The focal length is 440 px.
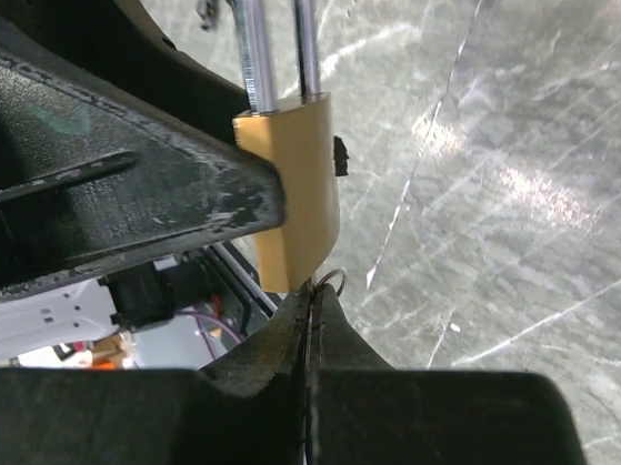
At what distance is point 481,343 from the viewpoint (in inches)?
12.10

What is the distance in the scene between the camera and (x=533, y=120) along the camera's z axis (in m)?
0.25

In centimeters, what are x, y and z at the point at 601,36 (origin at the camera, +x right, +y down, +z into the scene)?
(14.8, -10.0, 21.4)

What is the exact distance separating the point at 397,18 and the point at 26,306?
445mm

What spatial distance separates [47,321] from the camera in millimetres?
466

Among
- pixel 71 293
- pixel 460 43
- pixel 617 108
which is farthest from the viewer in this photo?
pixel 71 293

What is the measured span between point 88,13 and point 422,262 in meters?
0.26

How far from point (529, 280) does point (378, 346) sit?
0.534 feet

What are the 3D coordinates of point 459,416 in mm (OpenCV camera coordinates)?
(11, 13, 31)

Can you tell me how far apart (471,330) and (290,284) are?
240mm

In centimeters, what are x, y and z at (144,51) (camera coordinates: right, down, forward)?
(-5.9, -6.5, 15.9)

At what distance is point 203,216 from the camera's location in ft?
0.34

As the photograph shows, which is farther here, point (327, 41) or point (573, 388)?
point (327, 41)

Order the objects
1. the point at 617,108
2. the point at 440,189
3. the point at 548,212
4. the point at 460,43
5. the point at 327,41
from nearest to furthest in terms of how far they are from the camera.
1. the point at 617,108
2. the point at 548,212
3. the point at 460,43
4. the point at 440,189
5. the point at 327,41

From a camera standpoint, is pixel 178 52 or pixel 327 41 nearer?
pixel 178 52

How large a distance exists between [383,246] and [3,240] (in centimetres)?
28.6

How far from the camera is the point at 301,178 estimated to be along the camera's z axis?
11.2 cm

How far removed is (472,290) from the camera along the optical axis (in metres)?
0.30

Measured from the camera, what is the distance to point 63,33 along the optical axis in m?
0.15

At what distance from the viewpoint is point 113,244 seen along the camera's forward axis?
0.11 metres

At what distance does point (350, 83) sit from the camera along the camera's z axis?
0.35 m

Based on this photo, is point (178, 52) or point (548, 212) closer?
point (178, 52)
